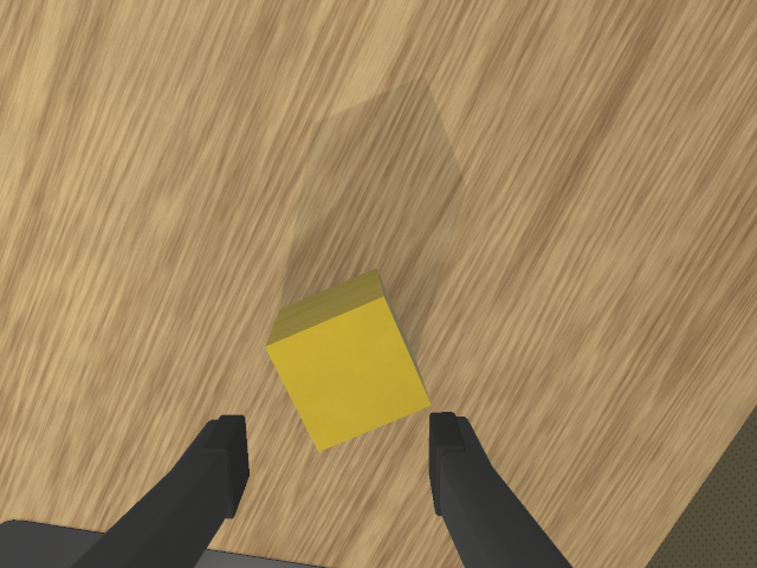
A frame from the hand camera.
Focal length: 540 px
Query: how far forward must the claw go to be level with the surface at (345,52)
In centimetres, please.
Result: About 13.9 centimetres.
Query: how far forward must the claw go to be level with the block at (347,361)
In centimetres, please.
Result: About 8.5 centimetres.
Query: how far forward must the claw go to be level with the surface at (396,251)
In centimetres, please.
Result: About 13.9 centimetres.
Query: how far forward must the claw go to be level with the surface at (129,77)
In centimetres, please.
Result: About 13.3 centimetres.
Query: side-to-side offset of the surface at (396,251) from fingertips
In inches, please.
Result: 0.8 inches to the right, approximately.
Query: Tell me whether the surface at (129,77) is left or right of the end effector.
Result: I'd say left.
